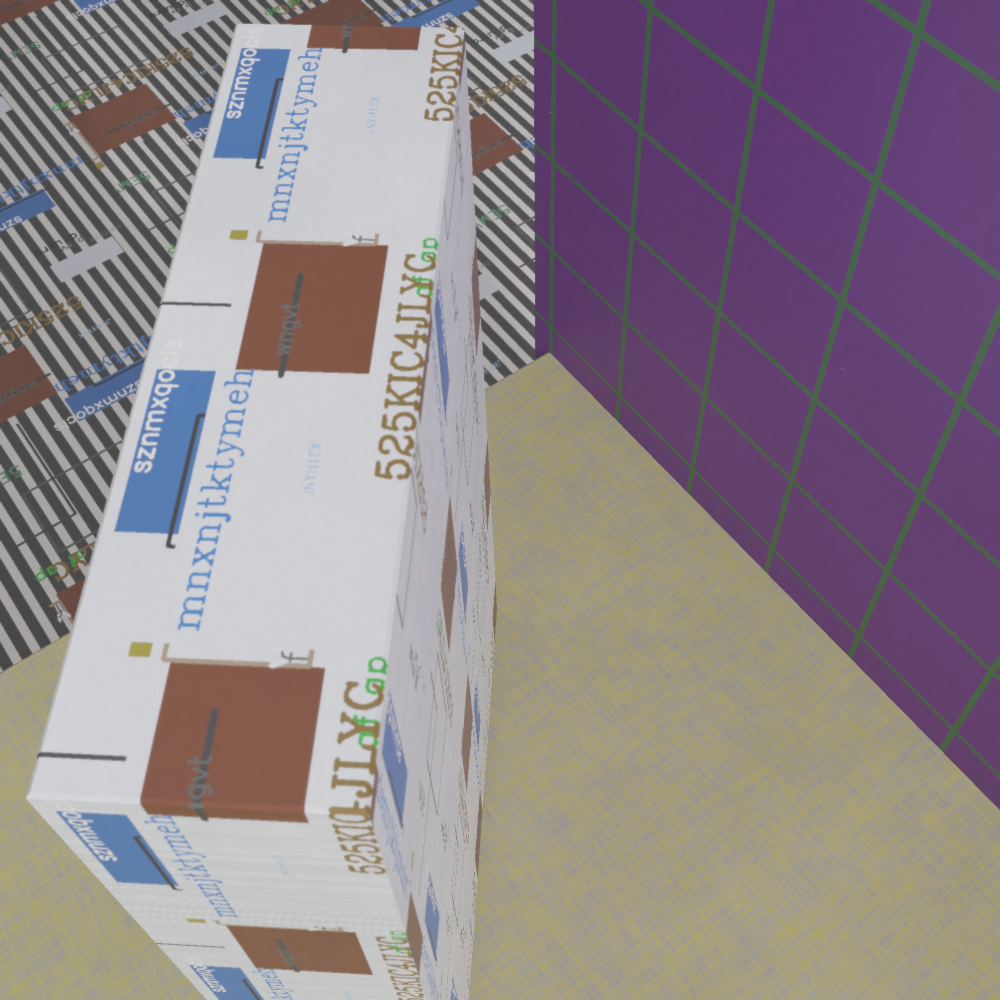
depth of the point at column 731, row 575 relative to the point at column 196, row 550, how much more
No need to be exact.
Around 33 centimeters
how much further back is the point at column 622, row 605 compared to the box located at column 299, row 547
No need to be exact.
Around 33 centimeters
What's the distance between the point at column 840, row 946 and the box located at column 299, row 547? No need to be exact.
Around 33 centimeters
how far away is the point at column 84, row 530 from the camera in this shot
No need to be exact.
Around 162 centimeters
